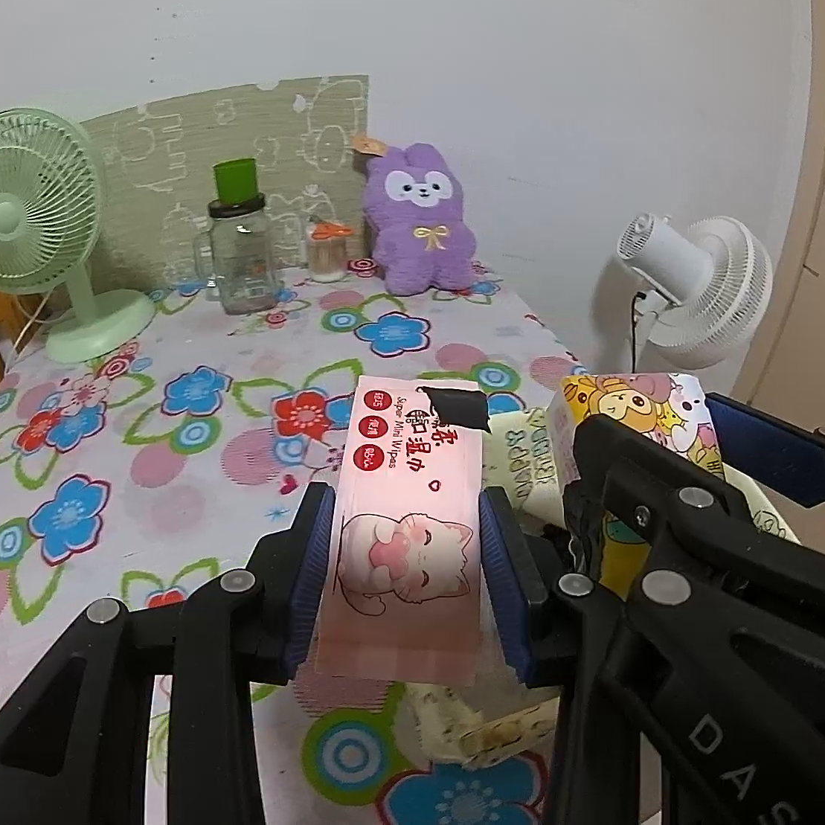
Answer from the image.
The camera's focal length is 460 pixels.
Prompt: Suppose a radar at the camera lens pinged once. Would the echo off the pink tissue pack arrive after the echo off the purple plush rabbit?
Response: no

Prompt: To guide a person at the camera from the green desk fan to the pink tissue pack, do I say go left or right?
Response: right

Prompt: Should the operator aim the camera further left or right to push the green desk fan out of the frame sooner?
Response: right

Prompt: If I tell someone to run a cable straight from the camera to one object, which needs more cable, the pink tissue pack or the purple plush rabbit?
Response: the purple plush rabbit

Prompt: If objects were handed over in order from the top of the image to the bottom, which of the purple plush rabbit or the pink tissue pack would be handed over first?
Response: the purple plush rabbit

